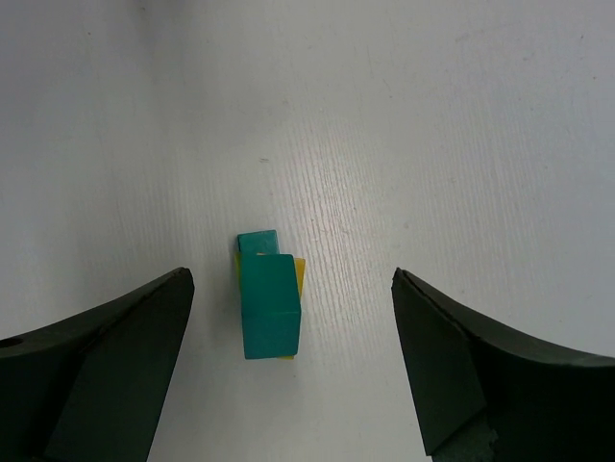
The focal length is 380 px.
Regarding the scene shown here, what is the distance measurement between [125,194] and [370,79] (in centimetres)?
20.6

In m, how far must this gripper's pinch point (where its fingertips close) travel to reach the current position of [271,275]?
0.024

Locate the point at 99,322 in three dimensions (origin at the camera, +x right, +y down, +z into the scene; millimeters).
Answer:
(-50, 21, 89)

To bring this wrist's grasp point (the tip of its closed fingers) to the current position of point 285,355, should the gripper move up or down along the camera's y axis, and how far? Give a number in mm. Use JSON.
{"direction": "down", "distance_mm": 39}

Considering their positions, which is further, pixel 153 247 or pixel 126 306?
pixel 153 247

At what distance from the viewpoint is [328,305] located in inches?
11.23

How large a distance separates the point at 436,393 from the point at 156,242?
0.739 feet

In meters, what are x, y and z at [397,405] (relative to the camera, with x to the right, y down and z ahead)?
(0.069, 0.130, 0.289)

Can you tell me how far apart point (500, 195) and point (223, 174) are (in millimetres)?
224

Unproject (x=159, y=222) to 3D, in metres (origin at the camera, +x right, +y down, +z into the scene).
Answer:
(-0.107, -0.010, 0.271)

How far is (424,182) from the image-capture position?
11.82 inches

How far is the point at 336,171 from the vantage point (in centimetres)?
29.1

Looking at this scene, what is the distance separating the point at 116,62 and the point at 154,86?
3.1 centimetres

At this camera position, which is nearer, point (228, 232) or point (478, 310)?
point (228, 232)

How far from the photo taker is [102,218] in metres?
0.265

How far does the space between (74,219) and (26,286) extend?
0.181 feet

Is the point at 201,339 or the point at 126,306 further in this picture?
the point at 201,339

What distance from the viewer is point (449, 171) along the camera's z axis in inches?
11.95

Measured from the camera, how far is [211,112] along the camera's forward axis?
0.918 feet

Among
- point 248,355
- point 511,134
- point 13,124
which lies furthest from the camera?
point 511,134

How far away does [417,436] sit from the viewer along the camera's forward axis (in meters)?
0.290

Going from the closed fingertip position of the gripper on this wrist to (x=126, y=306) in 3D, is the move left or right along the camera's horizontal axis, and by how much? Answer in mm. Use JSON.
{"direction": "left", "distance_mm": 43}

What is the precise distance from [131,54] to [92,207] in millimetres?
116

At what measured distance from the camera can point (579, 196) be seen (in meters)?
0.319

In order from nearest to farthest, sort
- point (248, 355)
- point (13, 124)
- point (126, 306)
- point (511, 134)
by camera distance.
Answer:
point (126, 306)
point (248, 355)
point (13, 124)
point (511, 134)

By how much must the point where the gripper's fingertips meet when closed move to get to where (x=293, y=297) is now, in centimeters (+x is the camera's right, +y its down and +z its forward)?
(0.0, 1.0, 1.4)

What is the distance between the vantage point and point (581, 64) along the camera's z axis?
12.79 inches
